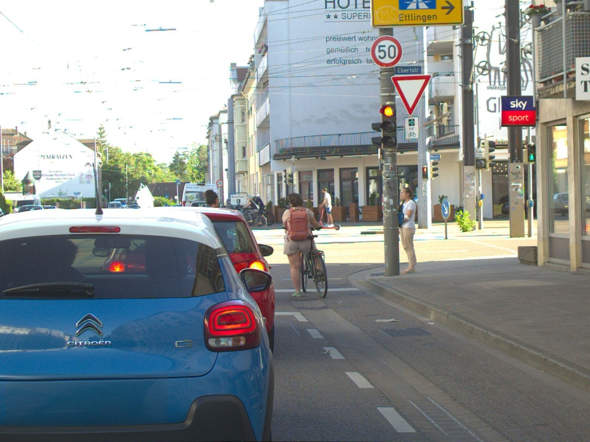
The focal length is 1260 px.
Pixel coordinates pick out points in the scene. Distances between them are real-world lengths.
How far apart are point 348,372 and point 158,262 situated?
589 cm

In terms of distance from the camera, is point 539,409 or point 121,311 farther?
point 539,409

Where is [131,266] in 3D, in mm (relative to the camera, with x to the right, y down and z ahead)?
(-745, 205, 5733)

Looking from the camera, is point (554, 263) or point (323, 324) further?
point (554, 263)

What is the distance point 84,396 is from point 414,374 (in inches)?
248

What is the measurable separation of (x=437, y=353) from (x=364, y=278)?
11.7 m

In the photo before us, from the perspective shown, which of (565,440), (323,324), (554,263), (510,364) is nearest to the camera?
(565,440)

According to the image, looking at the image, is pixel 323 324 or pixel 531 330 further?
pixel 323 324

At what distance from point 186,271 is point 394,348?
783cm

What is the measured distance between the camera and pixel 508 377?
35.5ft

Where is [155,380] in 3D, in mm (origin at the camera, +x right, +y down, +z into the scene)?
(-619, 701, 5578)

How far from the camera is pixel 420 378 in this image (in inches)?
438

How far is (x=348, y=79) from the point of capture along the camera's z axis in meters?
74.1

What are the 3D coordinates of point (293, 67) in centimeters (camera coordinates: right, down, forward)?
(-8, -895, 7399)

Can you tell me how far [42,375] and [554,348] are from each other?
715 centimetres

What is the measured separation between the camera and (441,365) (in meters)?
11.8

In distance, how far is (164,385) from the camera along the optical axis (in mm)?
5552

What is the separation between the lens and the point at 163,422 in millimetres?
5529

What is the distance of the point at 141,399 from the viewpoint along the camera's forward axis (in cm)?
553

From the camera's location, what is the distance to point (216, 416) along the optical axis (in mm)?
5574

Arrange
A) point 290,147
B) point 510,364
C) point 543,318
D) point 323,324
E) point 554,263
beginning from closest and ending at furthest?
point 510,364 → point 543,318 → point 323,324 → point 554,263 → point 290,147

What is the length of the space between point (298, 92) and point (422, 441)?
218 ft

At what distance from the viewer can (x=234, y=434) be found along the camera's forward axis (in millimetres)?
5592
